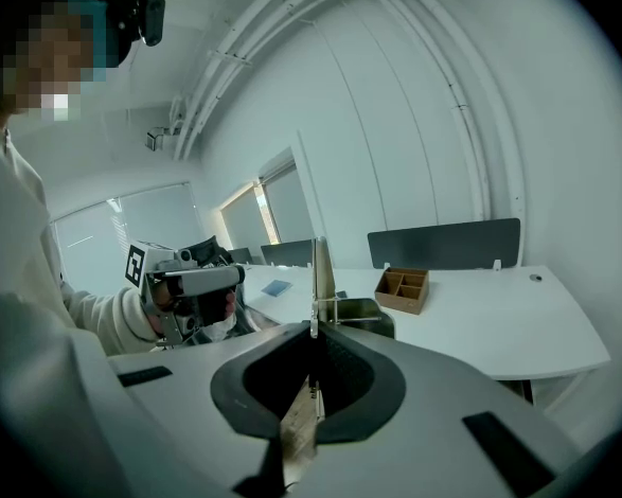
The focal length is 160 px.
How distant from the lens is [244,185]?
183.9 cm

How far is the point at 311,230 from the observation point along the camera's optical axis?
1.549 meters

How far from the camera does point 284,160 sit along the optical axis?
138.6cm

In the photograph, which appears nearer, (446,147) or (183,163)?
(446,147)

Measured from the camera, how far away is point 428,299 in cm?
58.3

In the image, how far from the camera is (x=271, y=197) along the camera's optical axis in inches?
69.30

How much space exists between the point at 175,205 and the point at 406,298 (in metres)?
3.239

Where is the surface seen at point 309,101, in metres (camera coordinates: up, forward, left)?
(1.086, 0.912, 0.007)

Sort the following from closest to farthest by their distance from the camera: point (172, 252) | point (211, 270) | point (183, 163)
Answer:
point (211, 270), point (172, 252), point (183, 163)

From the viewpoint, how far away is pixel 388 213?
91.6 cm

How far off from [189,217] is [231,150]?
1.480 m

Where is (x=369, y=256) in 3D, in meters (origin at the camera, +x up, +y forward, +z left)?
(-0.058, 1.096, -0.413)

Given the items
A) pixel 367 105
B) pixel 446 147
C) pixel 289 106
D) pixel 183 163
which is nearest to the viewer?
pixel 446 147

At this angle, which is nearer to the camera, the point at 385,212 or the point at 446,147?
the point at 446,147

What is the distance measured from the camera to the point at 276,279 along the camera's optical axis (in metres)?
1.349

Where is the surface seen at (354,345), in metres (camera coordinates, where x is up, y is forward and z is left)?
(-0.051, 0.076, -0.023)

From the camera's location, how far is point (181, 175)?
7.135 feet

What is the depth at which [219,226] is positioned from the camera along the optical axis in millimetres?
2740

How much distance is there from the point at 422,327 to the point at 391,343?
1.898 ft

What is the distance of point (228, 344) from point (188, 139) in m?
3.201

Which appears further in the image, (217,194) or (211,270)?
(217,194)

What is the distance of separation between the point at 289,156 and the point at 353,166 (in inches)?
26.36

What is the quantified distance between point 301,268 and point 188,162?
2.844m
